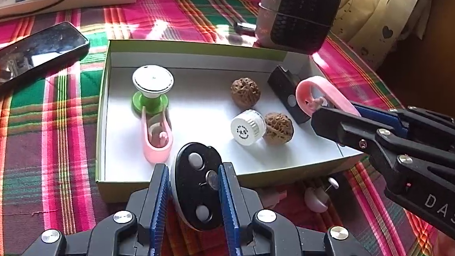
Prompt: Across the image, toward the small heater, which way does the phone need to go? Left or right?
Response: Right.

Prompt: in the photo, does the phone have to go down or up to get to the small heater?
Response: Up.

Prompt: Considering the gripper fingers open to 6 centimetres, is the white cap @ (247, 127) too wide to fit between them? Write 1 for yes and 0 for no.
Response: 0

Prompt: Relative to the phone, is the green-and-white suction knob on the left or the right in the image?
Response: Right.

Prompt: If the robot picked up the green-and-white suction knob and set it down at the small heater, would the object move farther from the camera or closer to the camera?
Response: Farther.

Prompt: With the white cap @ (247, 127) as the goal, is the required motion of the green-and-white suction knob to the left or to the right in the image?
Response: Right.

